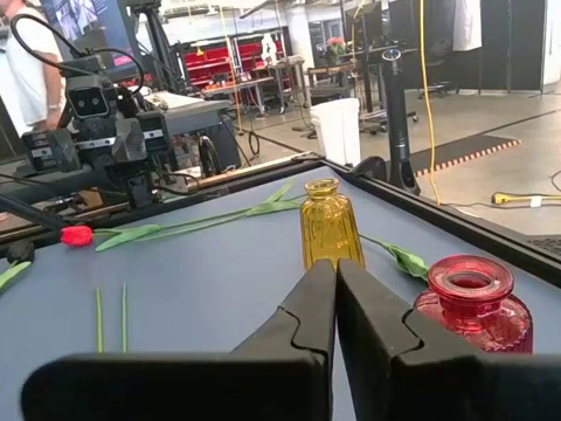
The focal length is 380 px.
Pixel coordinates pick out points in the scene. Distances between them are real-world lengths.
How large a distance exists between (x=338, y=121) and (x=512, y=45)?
3.272 metres

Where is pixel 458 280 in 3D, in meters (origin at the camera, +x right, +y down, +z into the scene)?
(0.085, 0.033, 0.176)

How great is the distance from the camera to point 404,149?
283.2 cm

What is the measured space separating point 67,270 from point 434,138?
4046 mm

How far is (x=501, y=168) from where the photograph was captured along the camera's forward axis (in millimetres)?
2976

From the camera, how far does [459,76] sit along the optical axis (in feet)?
17.849

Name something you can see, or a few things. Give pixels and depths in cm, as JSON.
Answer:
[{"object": "red vase", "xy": [472, 306], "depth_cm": 16.3}]

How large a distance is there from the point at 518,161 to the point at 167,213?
3.210 m

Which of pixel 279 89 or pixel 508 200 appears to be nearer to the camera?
pixel 508 200

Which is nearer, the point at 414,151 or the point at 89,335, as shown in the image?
the point at 89,335

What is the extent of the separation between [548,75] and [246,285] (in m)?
6.062

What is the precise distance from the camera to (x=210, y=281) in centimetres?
47.1

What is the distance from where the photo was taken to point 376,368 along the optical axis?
0.065 m

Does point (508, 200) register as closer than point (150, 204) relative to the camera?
No

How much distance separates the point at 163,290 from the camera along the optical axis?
0.471 metres

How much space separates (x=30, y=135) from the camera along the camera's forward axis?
520 millimetres

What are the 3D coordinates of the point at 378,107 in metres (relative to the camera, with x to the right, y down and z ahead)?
(1.373, -1.448, 5.251)

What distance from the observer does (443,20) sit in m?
5.115
